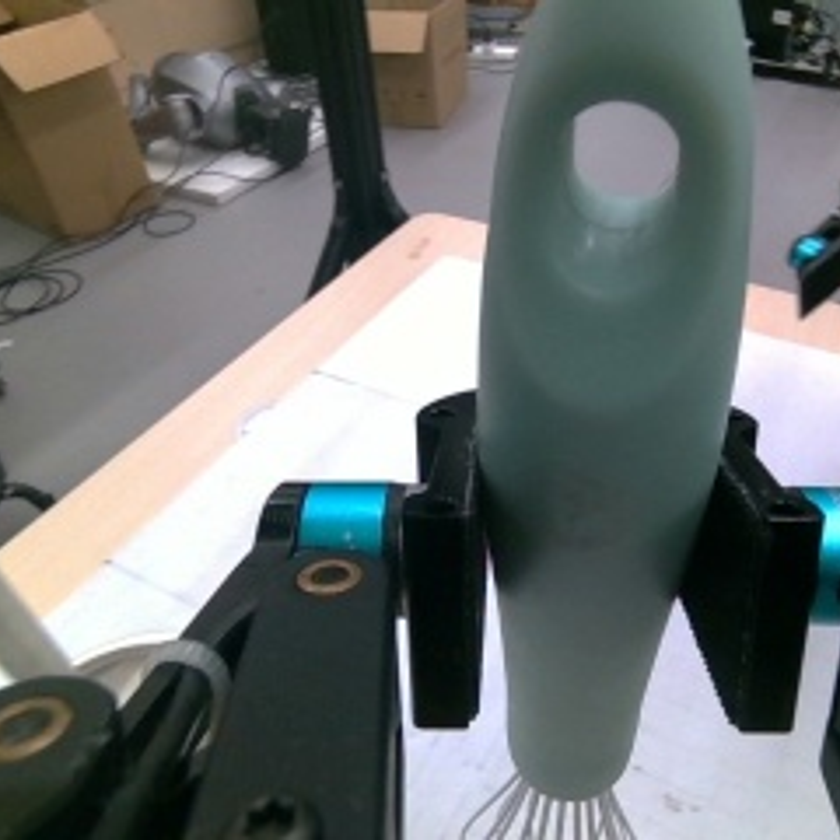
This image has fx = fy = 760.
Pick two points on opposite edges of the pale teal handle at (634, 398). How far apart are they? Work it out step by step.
True span ≈ 2.6 cm
Endpoints: (482, 390), (726, 403)
Apparent span = sqrt((726 - 482)^2 + (403 - 390)^2) = 244 px
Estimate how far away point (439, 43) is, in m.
2.443
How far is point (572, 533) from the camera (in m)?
0.087
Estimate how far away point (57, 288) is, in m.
1.849
